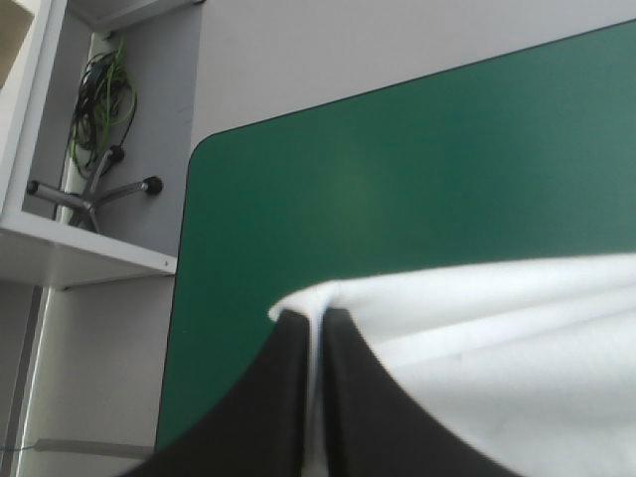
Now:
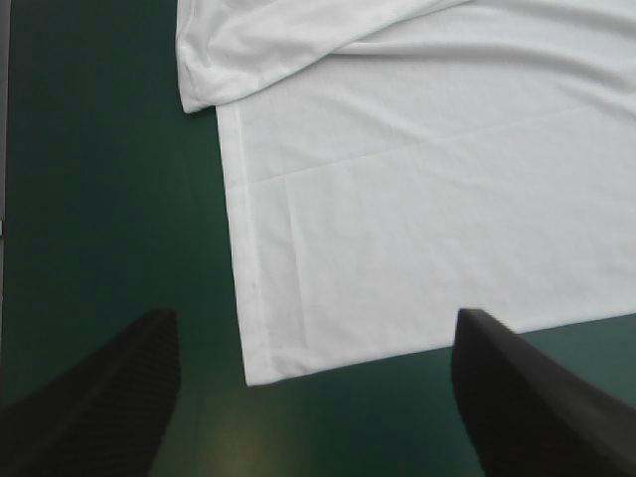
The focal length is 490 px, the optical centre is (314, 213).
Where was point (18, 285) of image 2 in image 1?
out of view
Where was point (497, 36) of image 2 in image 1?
out of view
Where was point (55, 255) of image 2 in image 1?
out of view
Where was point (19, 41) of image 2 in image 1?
[189, 220]
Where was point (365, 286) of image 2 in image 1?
out of view
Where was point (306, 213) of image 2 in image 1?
out of view
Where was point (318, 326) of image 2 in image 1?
out of view
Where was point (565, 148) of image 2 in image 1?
out of view
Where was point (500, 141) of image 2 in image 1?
out of view
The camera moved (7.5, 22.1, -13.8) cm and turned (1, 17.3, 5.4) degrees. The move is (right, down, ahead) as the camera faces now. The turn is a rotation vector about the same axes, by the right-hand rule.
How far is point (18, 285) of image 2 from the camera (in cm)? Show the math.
Same point in image 1: out of view, so can't triangulate
Estimated depth ≈ 44.4 cm
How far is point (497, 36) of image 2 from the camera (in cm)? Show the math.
Same point in image 1: out of view, so can't triangulate
Estimated depth ≈ 42.3 cm
